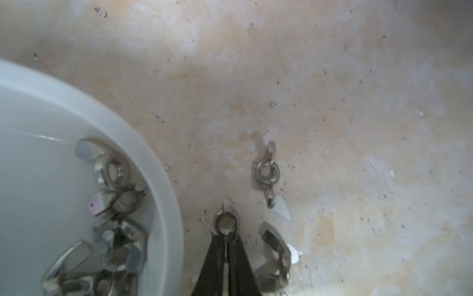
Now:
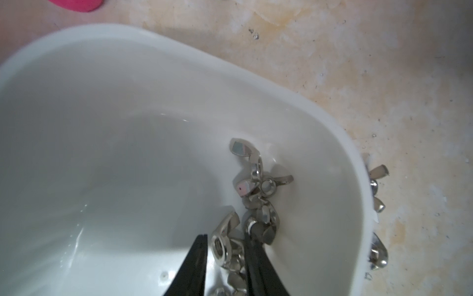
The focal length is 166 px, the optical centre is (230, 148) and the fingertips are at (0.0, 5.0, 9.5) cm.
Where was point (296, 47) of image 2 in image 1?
[156, 15]
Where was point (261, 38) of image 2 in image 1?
[111, 15]
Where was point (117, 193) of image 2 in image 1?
out of view
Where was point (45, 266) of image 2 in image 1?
out of view
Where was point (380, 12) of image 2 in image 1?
out of view
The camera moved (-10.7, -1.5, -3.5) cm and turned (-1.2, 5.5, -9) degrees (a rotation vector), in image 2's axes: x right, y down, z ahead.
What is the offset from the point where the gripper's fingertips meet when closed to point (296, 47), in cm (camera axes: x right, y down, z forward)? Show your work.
Match in image 1: (156, 15)
Lens distortion: small
With the camera's turn undone = (156, 15) rotated by (1.2, -5.5, 9) degrees = (158, -9)
Disparity in x = 158 - 296 = -138 px
Pixels from centre = 158 - 230 = -72 px
Depth = (focal length * move right - pixels from centre * move ahead) / disparity = (166 * (-10.7) - (-72) * (-3.5)) / (-138) = (-1776.2 - 252) / (-138) = -2028.2 / (-138) = 14.7 cm
Right of the camera ~ 5.9 cm
Down from the camera ~ -8.4 cm
Offset = (right, down, depth) - fingertips = (5.9, -8.4, 14.7) - (0.0, 5.0, 9.5) = (5.9, -13.4, 5.2) cm
Would the fingertips close on that exact spot? no
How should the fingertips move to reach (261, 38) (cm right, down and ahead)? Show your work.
Match in image 1: (111, 15)
Lens distortion: small
With the camera's turn undone = (111, 15) rotated by (1.2, -5.5, 9) degrees = (108, -21)
Disparity in x = 108 - 261 = -153 px
Pixels from centre = 108 - 230 = -122 px
Depth = (focal length * move right - pixels from centre * move ahead) / disparity = (166 * (-10.7) - (-122) * (-3.5)) / (-153) = (-1776.2 - 427) / (-153) = -2203.2 / (-153) = 14.4 cm
Right of the camera ~ 2.7 cm
Down from the camera ~ -9.0 cm
Offset = (right, down, depth) - fingertips = (2.7, -9.0, 14.4) - (0.0, 5.0, 9.5) = (2.7, -14.0, 4.9) cm
Would the fingertips close on that exact spot? no
